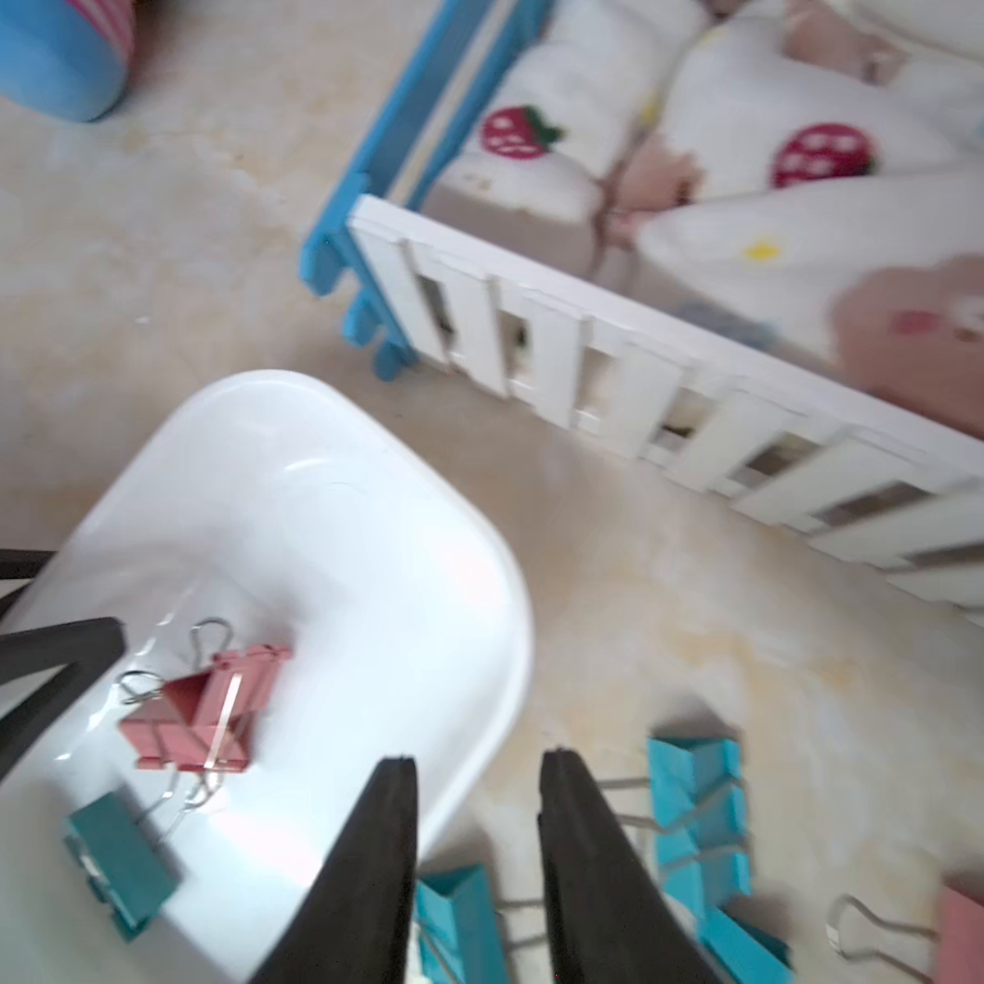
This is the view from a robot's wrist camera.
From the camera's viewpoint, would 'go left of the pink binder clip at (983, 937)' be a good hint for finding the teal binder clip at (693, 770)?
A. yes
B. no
A
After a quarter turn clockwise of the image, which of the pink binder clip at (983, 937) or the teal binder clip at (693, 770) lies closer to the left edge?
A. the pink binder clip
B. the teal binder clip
A
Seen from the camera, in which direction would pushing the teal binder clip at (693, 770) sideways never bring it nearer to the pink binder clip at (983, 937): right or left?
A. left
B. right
A
